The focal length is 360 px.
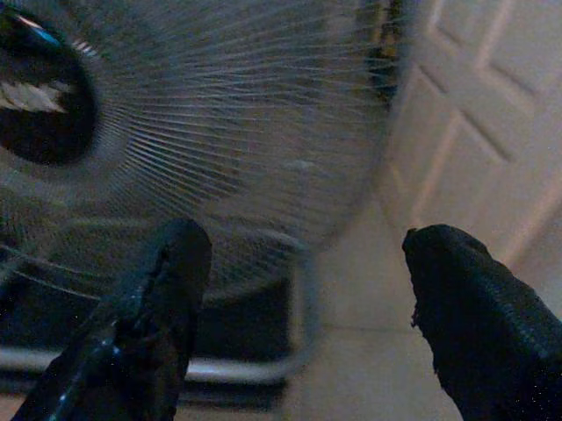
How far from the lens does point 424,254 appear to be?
9.1 cm

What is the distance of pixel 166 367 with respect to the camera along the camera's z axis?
0.216 ft

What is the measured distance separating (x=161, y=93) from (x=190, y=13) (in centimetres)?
5.0

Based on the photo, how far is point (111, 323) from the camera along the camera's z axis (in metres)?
0.059

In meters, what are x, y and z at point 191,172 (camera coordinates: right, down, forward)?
(-0.062, -0.023, 0.244)

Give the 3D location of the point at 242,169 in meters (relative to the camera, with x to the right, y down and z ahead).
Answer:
(-0.027, -0.025, 0.247)

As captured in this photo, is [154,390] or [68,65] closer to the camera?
[154,390]

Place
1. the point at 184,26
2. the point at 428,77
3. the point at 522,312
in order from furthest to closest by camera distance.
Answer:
the point at 428,77 > the point at 184,26 > the point at 522,312

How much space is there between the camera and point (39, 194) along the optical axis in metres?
0.259

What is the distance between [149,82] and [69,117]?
5.2 centimetres

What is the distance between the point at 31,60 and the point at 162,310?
0.633ft

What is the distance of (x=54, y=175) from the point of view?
24.3 centimetres

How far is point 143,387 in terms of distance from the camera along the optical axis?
0.061m

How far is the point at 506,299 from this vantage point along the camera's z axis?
0.064m

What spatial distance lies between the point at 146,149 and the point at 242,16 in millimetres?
105

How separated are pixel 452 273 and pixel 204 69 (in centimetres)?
17.4

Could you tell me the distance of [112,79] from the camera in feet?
0.656

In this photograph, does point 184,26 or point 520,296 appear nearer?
point 520,296

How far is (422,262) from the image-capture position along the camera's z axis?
91 millimetres

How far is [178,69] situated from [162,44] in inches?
0.60

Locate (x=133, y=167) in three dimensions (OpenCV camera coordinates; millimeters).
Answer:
(-100, -26, 240)

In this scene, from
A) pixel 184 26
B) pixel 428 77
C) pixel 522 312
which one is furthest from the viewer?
pixel 428 77
